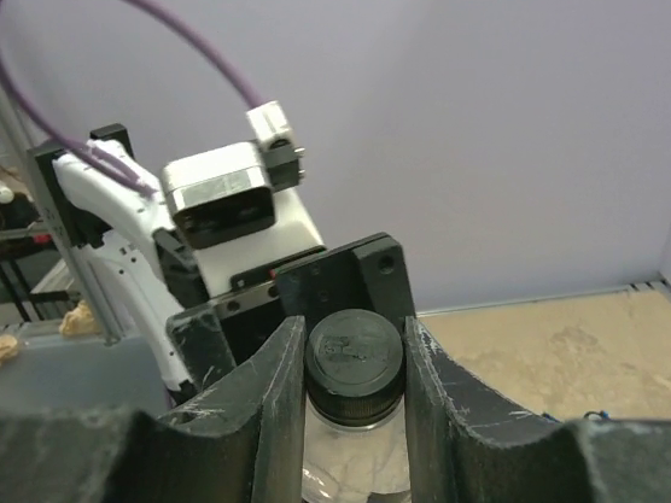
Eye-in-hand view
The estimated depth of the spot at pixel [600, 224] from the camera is 82cm.
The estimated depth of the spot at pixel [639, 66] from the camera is 69cm.
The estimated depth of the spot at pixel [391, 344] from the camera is 12cm.
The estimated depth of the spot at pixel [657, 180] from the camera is 78cm.
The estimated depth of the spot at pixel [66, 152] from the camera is 47cm.
